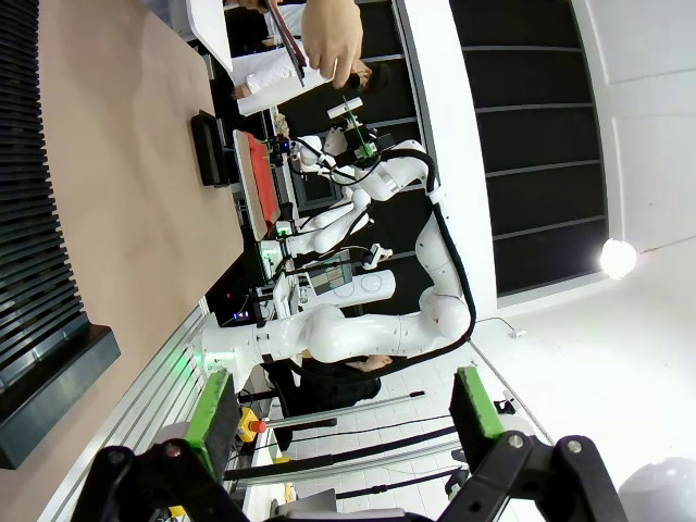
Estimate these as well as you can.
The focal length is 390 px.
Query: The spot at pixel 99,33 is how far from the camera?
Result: ~39.9 cm.
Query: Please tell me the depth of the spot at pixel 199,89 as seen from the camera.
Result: ~90.2 cm.
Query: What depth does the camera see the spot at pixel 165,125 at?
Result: ~64.9 cm.
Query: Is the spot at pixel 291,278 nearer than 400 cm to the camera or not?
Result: Yes.
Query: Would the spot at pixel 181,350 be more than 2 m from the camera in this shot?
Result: No.
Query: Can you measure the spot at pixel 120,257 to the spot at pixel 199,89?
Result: ~65.6 cm.
